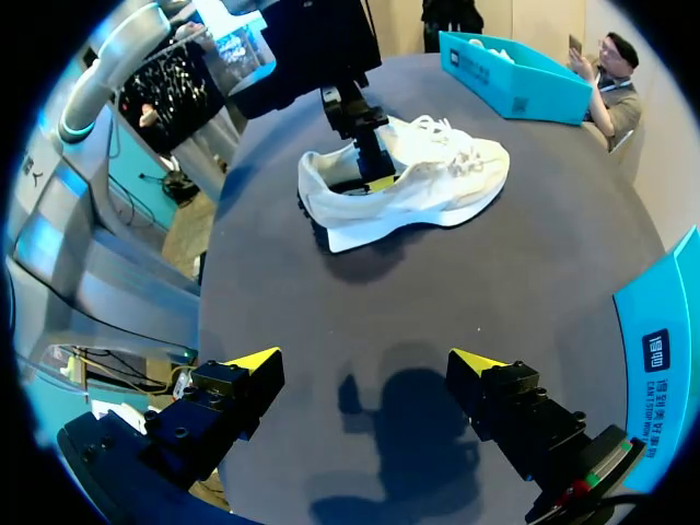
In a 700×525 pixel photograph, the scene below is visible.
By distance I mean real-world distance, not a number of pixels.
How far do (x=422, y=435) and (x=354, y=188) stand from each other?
30.4 cm

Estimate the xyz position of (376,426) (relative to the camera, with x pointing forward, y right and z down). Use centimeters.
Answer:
(20.8, 1.2, 17.0)

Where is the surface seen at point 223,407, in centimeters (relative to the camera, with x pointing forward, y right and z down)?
(5.2, -4.4, 4.3)

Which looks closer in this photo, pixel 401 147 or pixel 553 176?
pixel 401 147

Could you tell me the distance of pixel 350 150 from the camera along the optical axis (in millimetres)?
249

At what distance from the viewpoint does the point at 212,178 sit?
1.03 meters

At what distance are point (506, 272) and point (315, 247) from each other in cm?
25.2

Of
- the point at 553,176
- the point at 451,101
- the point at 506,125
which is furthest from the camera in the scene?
the point at 451,101

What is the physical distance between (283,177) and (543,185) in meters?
0.46

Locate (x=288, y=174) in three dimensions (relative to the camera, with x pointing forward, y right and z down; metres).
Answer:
(0.386, -0.144, -0.176)

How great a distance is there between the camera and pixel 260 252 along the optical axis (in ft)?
1.07

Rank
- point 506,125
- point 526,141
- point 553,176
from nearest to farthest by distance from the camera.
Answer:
point 553,176 < point 526,141 < point 506,125

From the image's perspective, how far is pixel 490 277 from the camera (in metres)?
0.25

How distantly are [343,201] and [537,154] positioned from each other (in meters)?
0.38

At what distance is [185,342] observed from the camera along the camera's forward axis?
53.4 centimetres

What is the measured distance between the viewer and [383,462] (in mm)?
188

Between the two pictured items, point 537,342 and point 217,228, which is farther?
point 217,228

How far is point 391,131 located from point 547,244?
255mm

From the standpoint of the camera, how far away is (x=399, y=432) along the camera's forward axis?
0.20 meters

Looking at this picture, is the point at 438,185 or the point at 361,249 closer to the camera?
the point at 438,185

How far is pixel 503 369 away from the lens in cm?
7.5

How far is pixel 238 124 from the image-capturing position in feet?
5.61

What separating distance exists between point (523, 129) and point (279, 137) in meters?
0.55
